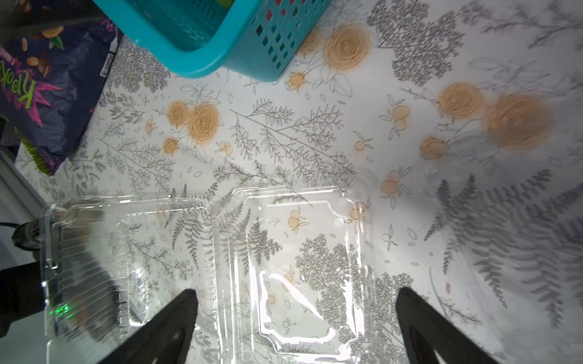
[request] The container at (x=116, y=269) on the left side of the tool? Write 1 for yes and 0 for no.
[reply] 1
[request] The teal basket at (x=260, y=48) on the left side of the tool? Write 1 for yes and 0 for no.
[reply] 1
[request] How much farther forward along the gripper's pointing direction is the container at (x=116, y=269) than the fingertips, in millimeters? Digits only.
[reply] 141
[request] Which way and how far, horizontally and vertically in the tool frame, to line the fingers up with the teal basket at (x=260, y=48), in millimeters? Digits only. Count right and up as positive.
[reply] -27, 104
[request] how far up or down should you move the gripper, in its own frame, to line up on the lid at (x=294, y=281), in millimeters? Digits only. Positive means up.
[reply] -86
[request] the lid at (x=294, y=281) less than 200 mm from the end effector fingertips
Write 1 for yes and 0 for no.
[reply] 1
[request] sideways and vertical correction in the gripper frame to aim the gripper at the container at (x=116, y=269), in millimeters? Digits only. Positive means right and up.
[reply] -251, -141
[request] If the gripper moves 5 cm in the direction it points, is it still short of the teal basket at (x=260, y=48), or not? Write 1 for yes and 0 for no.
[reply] 1
